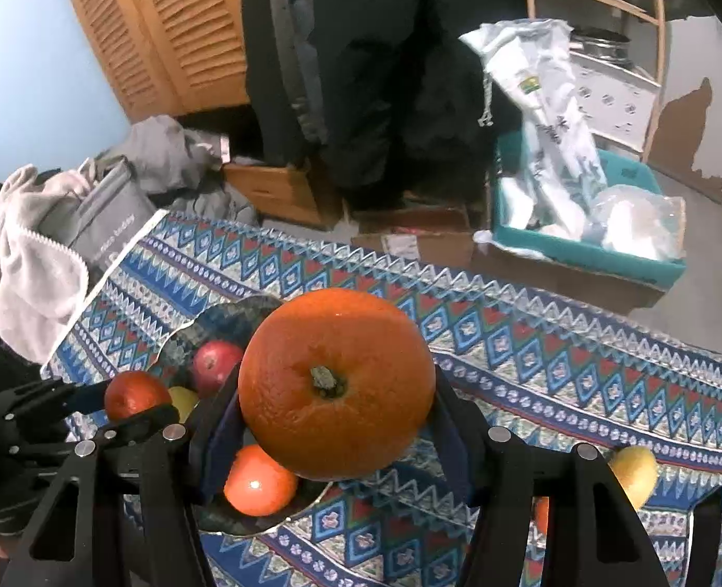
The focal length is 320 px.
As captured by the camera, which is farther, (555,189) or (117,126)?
(117,126)

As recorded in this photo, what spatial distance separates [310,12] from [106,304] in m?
0.57

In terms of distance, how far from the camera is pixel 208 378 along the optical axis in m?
0.28

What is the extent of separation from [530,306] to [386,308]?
25.8cm

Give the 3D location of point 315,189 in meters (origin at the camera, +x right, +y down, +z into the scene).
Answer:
(-0.118, -0.277, 0.821)

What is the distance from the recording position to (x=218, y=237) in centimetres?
44.0

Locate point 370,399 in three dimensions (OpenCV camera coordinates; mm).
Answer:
(3, 27, 79)

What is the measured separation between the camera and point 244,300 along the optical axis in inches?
13.74

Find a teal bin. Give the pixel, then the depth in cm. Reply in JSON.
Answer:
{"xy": [584, 250], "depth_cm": 36.6}

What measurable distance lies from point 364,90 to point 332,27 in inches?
4.41

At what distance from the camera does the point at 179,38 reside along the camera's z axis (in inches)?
20.03

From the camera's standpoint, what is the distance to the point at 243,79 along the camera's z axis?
580 millimetres

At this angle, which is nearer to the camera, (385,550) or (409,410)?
(409,410)

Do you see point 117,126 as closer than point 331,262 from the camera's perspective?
No

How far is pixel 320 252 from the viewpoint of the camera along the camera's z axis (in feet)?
1.27

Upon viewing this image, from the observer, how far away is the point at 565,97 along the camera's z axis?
1.249ft

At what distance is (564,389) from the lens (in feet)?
0.84

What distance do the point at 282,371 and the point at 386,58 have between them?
18.57 inches
